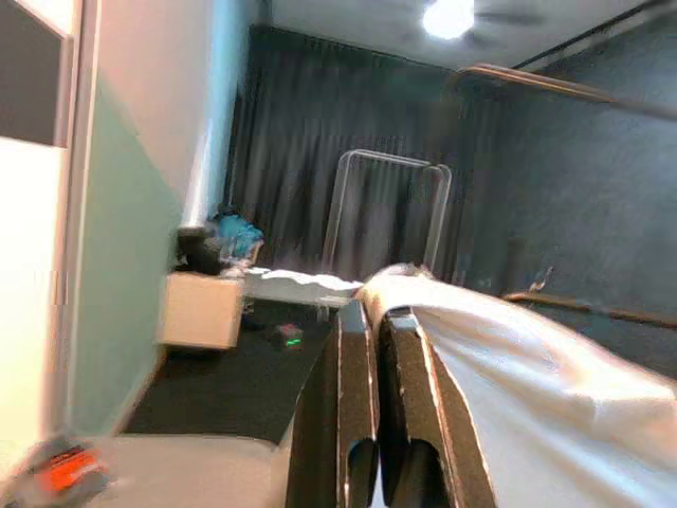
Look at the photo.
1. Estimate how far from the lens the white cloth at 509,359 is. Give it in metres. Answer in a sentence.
The camera sees the white cloth at 509,359 at a depth of 0.120 metres.
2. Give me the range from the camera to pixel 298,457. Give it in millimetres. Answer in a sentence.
Along the camera's viewing axis, pixel 298,457 is 69 millimetres out.
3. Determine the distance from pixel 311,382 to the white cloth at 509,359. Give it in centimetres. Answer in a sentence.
The vector from pixel 311,382 to the white cloth at 509,359 has a length of 6.6 centimetres.
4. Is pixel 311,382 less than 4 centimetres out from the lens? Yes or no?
no
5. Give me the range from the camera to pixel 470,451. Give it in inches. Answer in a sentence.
From the viewpoint of this photo, pixel 470,451 is 2.7 inches away.
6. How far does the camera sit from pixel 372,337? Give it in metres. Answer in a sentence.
The camera is separated from pixel 372,337 by 0.091 metres.
